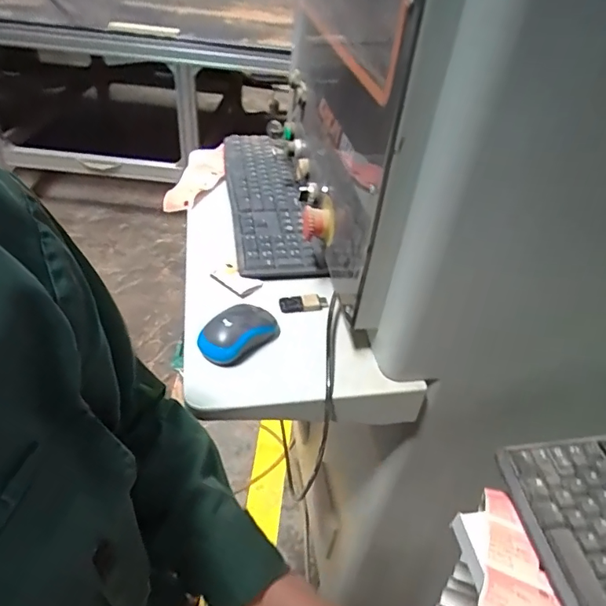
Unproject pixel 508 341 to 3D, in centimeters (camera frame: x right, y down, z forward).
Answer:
(19.2, 3.6, 45.0)

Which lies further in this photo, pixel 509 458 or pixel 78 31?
pixel 78 31

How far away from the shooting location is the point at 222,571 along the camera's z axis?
36.1 cm

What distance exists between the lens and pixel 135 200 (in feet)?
7.643

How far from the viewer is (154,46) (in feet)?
5.712

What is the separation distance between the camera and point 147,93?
2.619m

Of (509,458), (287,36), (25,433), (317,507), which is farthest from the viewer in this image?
(287,36)

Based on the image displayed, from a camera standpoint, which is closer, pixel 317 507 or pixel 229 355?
pixel 229 355

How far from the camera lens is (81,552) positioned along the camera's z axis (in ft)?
0.770

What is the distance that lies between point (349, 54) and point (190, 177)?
0.400 metres

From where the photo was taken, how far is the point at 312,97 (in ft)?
2.118

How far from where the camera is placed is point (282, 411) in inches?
19.53

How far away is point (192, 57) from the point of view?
1780 mm

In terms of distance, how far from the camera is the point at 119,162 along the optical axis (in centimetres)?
211.8

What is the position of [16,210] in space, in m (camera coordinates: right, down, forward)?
(-0.141, -0.045, 0.237)

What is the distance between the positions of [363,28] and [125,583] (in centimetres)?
45.1

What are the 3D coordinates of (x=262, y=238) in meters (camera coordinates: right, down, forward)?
(-0.056, -0.089, 0.663)

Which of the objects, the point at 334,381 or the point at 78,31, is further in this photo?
the point at 78,31

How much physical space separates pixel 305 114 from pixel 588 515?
1.921 feet

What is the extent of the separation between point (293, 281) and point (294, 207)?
0.553 ft

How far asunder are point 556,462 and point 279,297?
1.131ft

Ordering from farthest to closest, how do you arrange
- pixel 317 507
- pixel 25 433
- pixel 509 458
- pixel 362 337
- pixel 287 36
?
pixel 287 36 > pixel 317 507 > pixel 362 337 > pixel 509 458 > pixel 25 433

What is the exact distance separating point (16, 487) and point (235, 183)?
0.633 metres
